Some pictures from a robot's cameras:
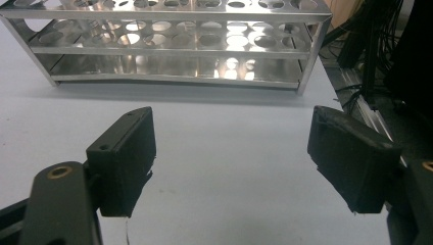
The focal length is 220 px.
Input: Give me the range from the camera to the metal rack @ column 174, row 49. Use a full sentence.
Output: The depth at the metal rack @ column 174, row 49 is 179 mm.
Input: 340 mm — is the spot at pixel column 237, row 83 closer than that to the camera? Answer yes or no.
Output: yes
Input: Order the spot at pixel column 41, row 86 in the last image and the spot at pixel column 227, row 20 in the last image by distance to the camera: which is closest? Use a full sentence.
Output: Between the spot at pixel column 227, row 20 in the last image and the spot at pixel column 41, row 86 in the last image, the nearer to the camera turns out to be the spot at pixel column 227, row 20 in the last image.
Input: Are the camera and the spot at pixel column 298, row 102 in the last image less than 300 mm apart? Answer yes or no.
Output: yes
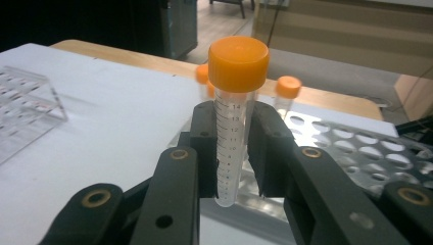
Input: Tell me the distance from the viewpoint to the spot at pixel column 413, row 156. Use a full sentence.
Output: The estimated depth of the spot at pixel column 413, row 156 from the camera is 210 mm.
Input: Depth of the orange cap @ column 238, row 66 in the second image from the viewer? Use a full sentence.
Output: The distance between the camera and the orange cap @ column 238, row 66 in the second image comes out to 62 mm.
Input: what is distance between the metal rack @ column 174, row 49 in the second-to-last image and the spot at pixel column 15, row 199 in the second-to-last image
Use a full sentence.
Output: The metal rack @ column 174, row 49 in the second-to-last image and the spot at pixel column 15, row 199 in the second-to-last image are 149 mm apart.
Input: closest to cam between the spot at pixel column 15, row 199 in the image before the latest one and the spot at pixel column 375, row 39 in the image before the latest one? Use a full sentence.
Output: Of the spot at pixel column 15, row 199 in the image before the latest one and the spot at pixel column 375, row 39 in the image before the latest one, the camera is closer to the spot at pixel column 15, row 199 in the image before the latest one.
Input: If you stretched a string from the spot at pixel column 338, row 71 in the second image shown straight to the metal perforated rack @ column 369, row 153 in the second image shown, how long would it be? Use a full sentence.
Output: The segment joining the spot at pixel column 338, row 71 in the second image shown and the metal perforated rack @ column 369, row 153 in the second image shown has a length of 2136 mm.
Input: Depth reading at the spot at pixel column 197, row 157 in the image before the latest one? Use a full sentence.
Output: In camera coordinates, the spot at pixel column 197, row 157 in the image before the latest one has a depth of 163 mm.
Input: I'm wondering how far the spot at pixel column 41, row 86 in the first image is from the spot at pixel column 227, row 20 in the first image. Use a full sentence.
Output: The distance separating the spot at pixel column 227, row 20 in the first image and the spot at pixel column 41, row 86 in the first image is roughly 195 mm.
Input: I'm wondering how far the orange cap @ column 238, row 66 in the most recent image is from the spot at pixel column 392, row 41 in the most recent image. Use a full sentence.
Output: The Euclidean distance from the spot at pixel column 392, row 41 in the most recent image to the orange cap @ column 238, row 66 in the most recent image measures 1563 mm.
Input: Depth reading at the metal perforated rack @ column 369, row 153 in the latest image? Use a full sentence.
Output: From where the picture was taken, the metal perforated rack @ column 369, row 153 in the latest image is about 211 mm away.
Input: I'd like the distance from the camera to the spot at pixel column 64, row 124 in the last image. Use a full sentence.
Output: The photo places the spot at pixel column 64, row 124 in the last image at a depth of 328 mm.
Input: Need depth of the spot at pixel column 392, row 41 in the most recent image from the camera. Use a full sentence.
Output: The depth at the spot at pixel column 392, row 41 in the most recent image is 1213 mm.
